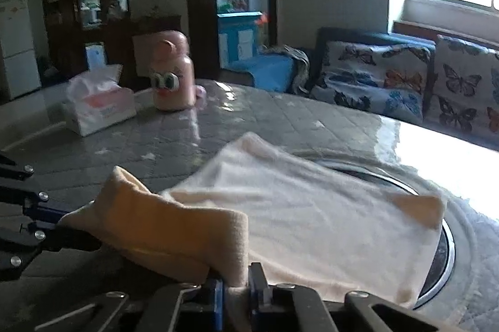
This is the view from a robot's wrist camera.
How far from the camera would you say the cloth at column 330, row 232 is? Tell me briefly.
It's 32.0 centimetres away.
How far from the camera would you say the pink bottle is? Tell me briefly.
It's 59.1 centimetres away.
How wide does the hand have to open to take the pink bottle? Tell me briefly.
Roughly 8.3 centimetres.
